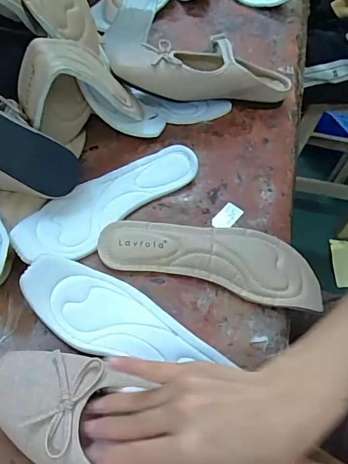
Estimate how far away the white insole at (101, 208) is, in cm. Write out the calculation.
Edge pixels: (19, 257), (195, 156)
True size ~ 21.9 cm
Apparent size = sqrt((195 - 19)**2 + (257 - 156)**2) = 203 px
Focal length ~ 410 px
Distance = focal length * true size / apparent size = 410 * 21.9 / 203 = 44.2 cm
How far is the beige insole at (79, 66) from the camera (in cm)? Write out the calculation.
Edge pixels: (20, 104), (138, 104)
True size ~ 13.3 cm
Apparent size = 138 - 20 = 118 px
Distance = focal length * true size / apparent size = 410 * 13.3 / 118 = 46.2 cm
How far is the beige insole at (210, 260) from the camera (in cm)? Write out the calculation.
Edge pixels: (102, 231), (319, 284)
True size ~ 22.7 cm
Apparent size = sqrt((319 - 102)**2 + (284 - 231)**2) = 223 px
Distance = focal length * true size / apparent size = 410 * 22.7 / 223 = 41.7 cm
